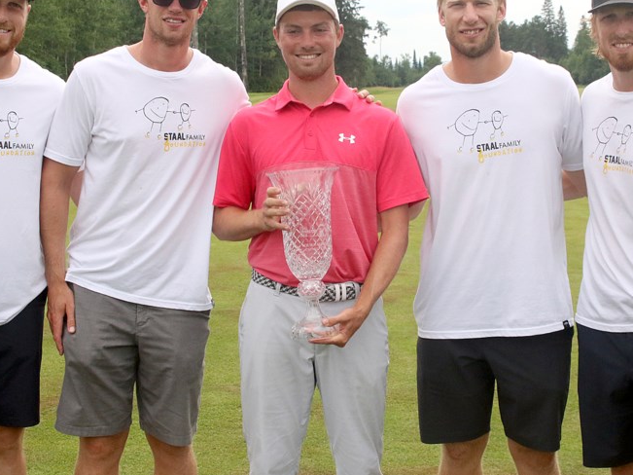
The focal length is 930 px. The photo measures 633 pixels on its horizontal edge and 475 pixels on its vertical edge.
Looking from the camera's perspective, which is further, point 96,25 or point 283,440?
point 96,25

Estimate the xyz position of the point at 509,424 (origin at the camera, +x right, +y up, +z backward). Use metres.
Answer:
(0.82, -0.79, -3.95)

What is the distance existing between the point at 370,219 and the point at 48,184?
143cm

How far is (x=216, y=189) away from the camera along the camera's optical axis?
12.4ft

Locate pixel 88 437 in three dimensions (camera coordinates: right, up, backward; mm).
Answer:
(-986, -866, -4021)

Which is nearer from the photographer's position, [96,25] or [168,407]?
[168,407]

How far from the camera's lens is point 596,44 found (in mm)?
3856

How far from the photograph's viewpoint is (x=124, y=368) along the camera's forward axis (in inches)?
160

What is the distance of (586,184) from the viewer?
396cm

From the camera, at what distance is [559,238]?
3.94 meters

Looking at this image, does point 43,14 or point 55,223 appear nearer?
point 55,223

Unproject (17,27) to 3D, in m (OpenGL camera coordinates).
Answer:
(-1.30, 0.91, -3.99)

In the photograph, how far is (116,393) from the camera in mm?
4031

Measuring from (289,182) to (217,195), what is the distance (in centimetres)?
47

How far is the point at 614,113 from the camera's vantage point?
373 centimetres

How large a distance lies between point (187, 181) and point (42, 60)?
56.8 meters

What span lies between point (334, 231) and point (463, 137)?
70 cm

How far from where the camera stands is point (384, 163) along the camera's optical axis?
3676 mm

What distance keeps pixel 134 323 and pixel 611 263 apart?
1989 mm

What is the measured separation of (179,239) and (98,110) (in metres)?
0.65

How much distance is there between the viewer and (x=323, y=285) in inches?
139
